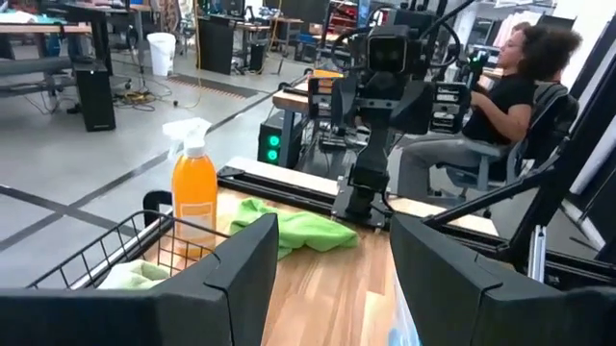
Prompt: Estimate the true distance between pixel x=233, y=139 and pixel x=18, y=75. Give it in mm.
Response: Roughly 2157 mm

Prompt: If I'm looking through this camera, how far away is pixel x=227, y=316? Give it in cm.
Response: Roughly 5.7 cm

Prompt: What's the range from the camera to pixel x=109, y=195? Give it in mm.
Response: Roughly 2133 mm

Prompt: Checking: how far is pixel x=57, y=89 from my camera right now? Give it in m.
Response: Roughly 3.280 m

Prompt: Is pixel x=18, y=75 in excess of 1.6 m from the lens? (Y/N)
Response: Y

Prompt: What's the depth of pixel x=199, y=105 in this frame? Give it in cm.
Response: Roughly 410.4 cm

